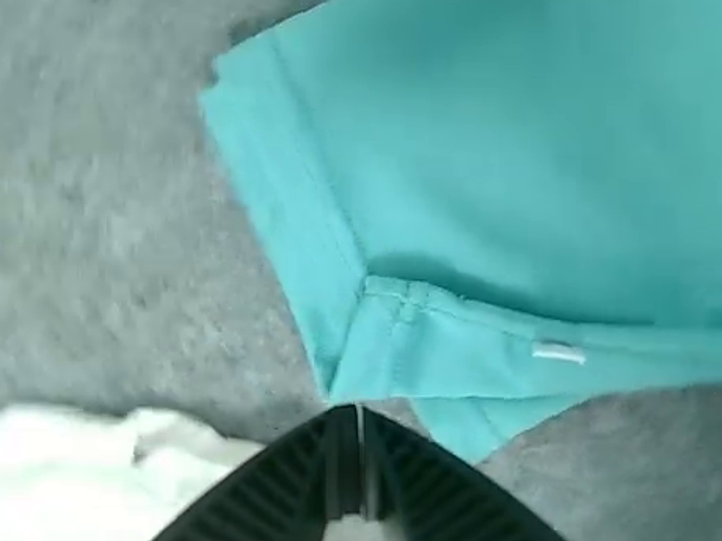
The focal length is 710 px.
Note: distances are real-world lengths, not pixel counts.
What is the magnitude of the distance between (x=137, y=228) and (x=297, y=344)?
2.41 inches

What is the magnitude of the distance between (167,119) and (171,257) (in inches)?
1.65

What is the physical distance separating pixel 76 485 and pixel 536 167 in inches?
6.82

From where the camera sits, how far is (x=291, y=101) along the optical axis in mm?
212

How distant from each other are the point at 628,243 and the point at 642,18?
63 mm

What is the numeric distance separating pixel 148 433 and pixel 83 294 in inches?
1.94

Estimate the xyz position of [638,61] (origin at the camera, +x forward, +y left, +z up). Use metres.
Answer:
(0.199, -0.078, 0.059)

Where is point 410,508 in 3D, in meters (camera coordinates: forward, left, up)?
(0.103, -0.007, -0.035)

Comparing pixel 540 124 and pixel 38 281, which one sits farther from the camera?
pixel 38 281

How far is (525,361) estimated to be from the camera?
0.21 metres

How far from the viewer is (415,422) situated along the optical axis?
9.13 inches

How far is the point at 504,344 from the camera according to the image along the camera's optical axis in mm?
216

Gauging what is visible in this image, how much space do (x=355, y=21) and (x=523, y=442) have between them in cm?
14.1

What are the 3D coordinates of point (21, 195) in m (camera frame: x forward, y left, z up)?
(0.227, 0.104, 0.023)

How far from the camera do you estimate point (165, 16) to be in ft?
0.69

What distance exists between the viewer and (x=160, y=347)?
0.23 metres

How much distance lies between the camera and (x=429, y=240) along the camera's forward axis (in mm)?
216

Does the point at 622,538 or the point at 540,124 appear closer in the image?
the point at 540,124

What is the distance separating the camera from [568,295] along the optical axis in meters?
0.22

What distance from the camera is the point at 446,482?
108mm

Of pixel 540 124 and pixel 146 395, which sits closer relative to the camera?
pixel 540 124
